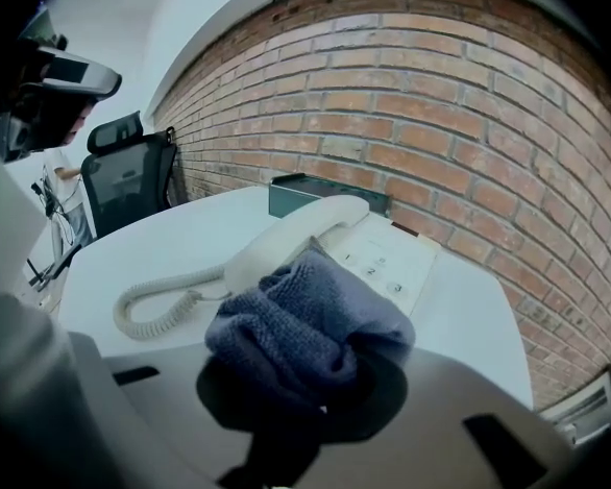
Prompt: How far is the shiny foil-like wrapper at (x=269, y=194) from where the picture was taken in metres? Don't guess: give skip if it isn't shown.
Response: skip

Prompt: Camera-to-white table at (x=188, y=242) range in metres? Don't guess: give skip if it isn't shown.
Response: approx. 0.253 metres

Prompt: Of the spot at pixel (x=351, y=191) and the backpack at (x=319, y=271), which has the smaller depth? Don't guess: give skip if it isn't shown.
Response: skip

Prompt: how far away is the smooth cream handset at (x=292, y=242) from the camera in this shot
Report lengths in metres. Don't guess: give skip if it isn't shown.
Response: approx. 0.148 metres

